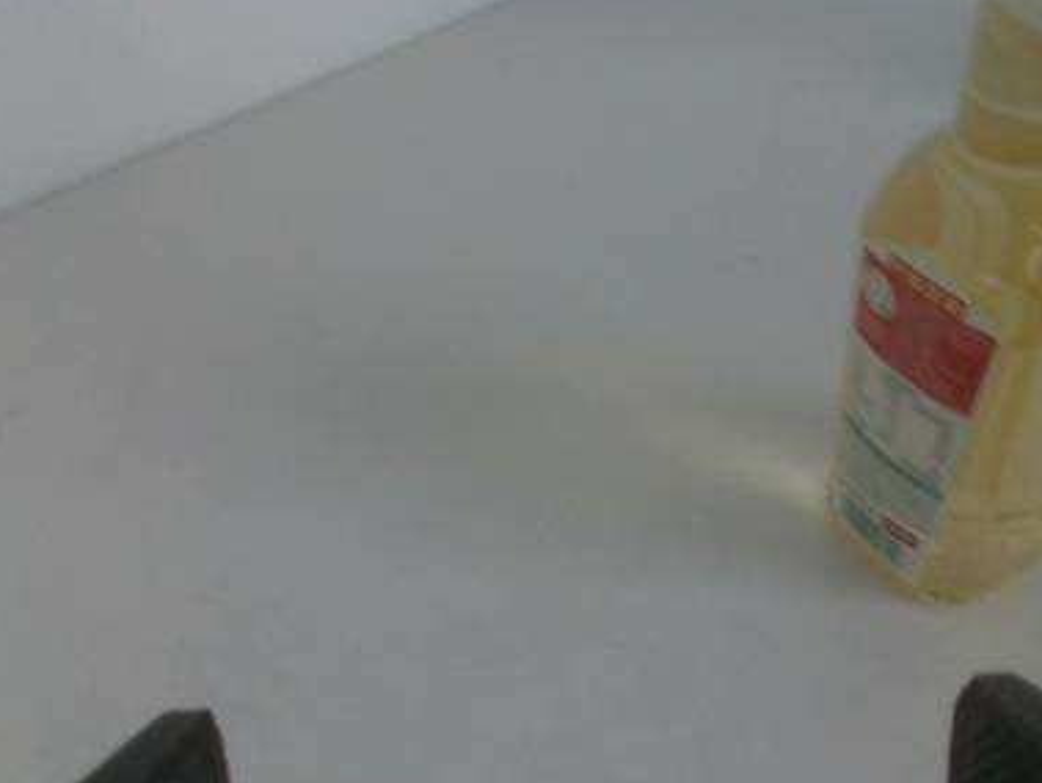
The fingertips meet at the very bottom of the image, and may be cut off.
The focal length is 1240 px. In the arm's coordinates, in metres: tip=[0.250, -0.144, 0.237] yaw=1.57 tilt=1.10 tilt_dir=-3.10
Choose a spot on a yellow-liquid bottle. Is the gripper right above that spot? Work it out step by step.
Yellow-liquid bottle: pixel (1004, 290)
Where the gripper would land: below the picture
Error right in the picture ≈ 0.084 m
Error up in the picture ≈ 0.142 m
Picture right, in the arm's axes = (cos(yaw), sin(yaw)) = (cos(1.57), sin(1.57)) = (0.001, 1.000)
Picture up, in the arm's axes = (-sin(yaw), cos(yaw)) = (-1.000, 0.001)
Move = error right × picture right + error up × picture up = 0.084 × (0.001, 1.000) + 0.142 × (-1.000, 0.001) = (-0.142, 0.084) m
Target = tip + move = (0.250, -0.144) + (-0.142, 0.084) = (0.108, -0.060) m
Length of the move = √((-0.142)² + 0.084²) = 0.165 m
Lined up (within 0.02 m)? 0.165 ≥ 0.02, so no
